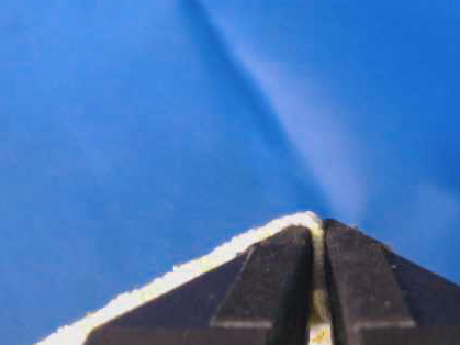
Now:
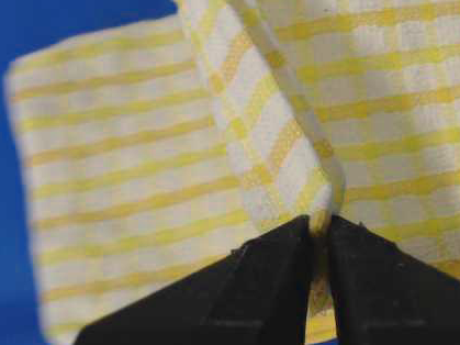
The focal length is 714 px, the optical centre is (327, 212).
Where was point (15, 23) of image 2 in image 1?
out of view
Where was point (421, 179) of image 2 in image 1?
out of view
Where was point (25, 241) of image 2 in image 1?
out of view
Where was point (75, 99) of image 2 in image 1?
out of view
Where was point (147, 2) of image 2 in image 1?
out of view
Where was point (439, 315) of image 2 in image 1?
on the gripper
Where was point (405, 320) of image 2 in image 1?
on the gripper
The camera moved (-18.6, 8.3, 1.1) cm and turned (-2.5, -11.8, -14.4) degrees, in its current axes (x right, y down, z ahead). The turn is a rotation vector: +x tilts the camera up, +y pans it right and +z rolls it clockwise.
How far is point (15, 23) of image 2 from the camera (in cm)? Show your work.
In image 1: out of view, so can't triangulate
Depth by eye ≈ 29.4 cm
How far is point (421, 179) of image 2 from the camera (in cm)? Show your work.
In image 1: out of view, so can't triangulate
Depth by eye ≈ 23.4 cm
